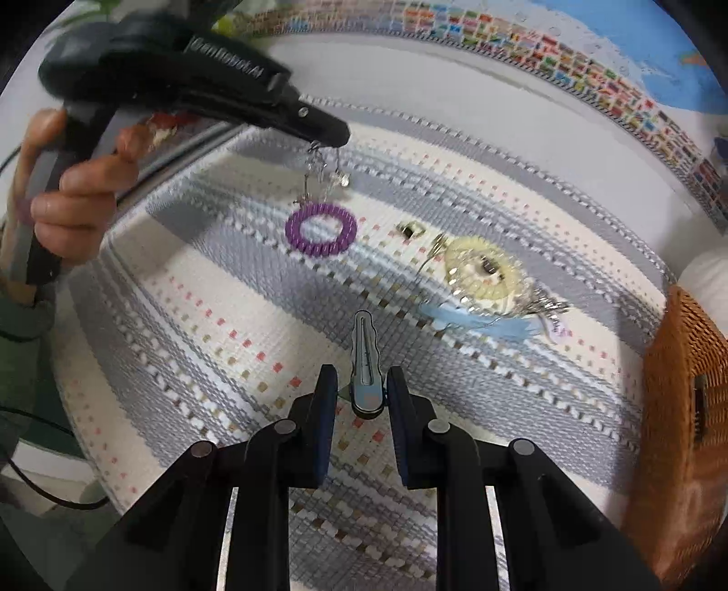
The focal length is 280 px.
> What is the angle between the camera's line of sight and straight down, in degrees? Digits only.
33
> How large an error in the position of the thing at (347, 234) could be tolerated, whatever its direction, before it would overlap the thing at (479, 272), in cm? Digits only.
6.5
